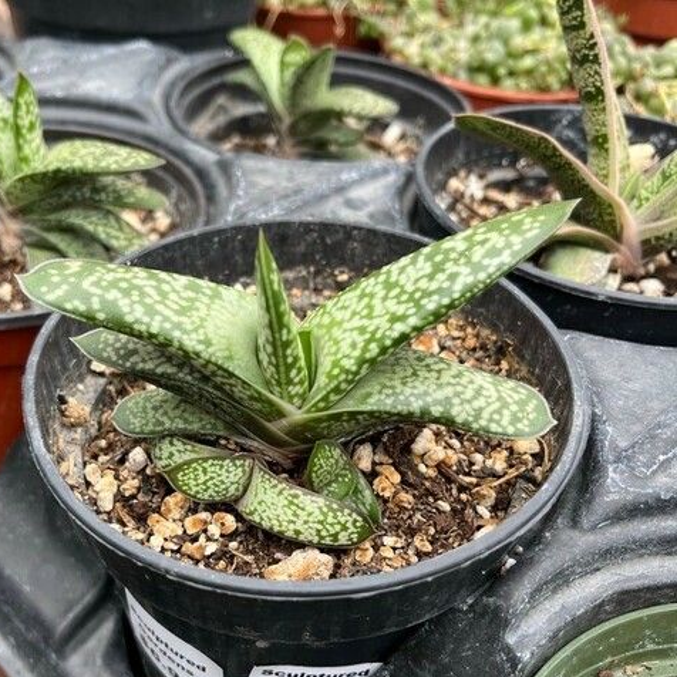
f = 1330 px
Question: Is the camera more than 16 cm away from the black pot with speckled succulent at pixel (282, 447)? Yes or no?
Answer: yes

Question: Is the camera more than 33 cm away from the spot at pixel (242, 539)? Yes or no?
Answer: no

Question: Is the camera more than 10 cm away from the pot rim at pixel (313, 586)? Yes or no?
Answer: yes

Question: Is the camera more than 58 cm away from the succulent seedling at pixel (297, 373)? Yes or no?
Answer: no

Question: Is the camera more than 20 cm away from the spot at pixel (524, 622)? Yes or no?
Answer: yes

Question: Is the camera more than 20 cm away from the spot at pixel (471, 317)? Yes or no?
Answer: yes

